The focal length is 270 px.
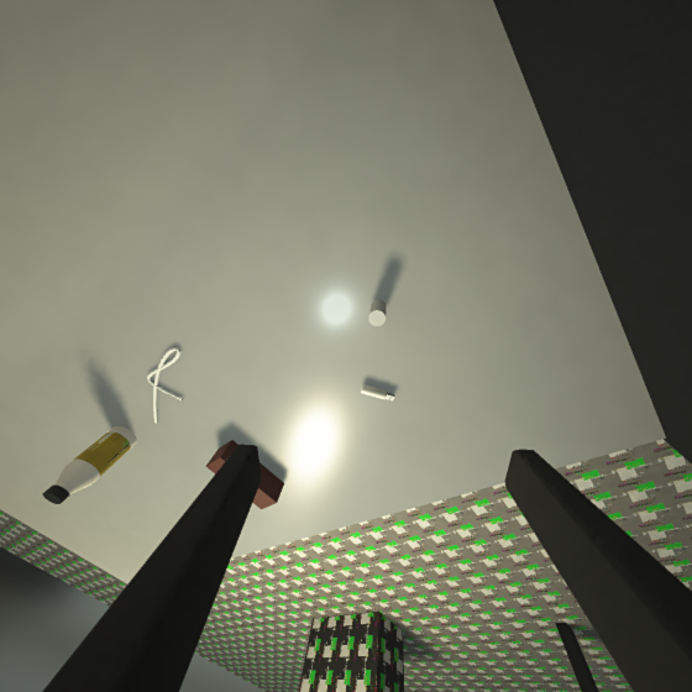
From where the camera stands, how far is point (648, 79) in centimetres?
14.0

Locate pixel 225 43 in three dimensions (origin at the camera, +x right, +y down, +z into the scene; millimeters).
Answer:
(-109, -273, 242)

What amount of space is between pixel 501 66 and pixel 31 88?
18.29 inches

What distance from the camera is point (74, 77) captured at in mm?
272

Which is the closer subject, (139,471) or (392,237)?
(392,237)

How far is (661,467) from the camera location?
110.5 cm

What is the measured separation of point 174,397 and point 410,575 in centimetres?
211.1

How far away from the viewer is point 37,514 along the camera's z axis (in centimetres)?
78.7

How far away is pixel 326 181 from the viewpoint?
280 millimetres

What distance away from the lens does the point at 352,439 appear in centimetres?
44.7

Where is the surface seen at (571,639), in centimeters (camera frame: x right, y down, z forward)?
(143.6, 186.8, 170.9)

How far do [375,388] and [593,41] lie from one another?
1.136ft

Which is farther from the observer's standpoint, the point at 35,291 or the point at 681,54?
the point at 35,291

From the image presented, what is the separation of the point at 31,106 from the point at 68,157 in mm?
50

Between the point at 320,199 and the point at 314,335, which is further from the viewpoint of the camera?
the point at 314,335

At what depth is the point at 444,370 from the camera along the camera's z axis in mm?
361

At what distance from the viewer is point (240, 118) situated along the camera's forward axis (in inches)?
10.48
